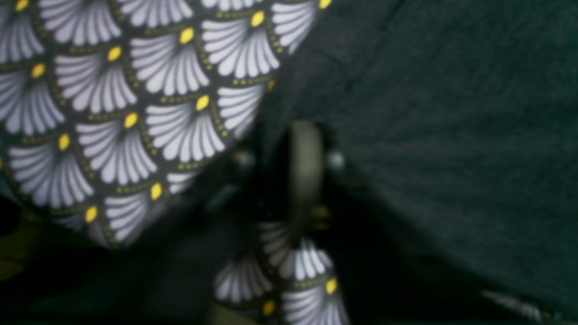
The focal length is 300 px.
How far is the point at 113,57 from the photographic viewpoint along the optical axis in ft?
0.375

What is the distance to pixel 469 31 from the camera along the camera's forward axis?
0.124 m

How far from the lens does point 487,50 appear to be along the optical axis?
12.3 cm

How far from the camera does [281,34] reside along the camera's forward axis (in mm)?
120

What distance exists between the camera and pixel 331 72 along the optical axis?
11.8 centimetres

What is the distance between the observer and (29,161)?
112mm

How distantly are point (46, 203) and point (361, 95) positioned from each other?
0.129 meters

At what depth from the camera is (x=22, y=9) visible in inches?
4.33

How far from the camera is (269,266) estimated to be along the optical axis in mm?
123

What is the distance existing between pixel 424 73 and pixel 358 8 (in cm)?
3.7

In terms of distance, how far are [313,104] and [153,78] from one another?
2.50 inches

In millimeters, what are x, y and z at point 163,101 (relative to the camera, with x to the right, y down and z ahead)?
(-49, -24, 117)

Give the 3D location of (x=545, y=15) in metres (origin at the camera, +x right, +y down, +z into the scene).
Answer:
(0.107, -0.062, 0.128)

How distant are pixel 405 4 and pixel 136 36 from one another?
0.109 meters

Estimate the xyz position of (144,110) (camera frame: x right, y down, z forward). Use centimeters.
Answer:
(-5.7, -2.0, 11.6)

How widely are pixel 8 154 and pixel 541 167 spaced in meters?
0.210

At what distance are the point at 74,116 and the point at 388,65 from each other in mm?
124

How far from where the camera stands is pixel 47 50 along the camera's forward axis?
11.2cm
